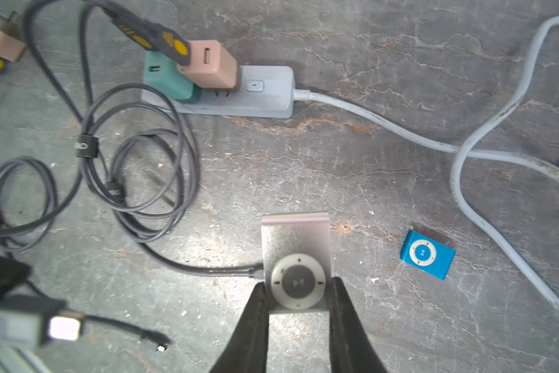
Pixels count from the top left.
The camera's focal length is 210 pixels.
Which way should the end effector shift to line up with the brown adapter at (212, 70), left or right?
Left.
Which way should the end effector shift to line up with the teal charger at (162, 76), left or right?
Left.
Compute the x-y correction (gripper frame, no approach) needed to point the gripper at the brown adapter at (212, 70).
Shift 7.2 cm left and 8.7 cm up.
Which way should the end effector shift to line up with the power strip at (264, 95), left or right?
Left.
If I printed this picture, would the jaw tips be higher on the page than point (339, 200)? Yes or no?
No.
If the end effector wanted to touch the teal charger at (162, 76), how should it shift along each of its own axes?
It's 11.9 cm left, 8.2 cm up and 14.2 cm forward.
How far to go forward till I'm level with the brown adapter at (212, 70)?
13.8 cm more.
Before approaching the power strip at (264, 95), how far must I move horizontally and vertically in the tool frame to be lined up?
To line the gripper up with the power strip at (264, 95) in its own frame, it should move 3.3 cm left and 6.5 cm up.
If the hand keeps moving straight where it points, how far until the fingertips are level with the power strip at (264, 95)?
16.6 cm forward.
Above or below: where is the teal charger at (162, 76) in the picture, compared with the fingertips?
The teal charger at (162, 76) appears above the fingertips in the picture.
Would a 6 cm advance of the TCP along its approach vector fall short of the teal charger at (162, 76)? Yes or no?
yes
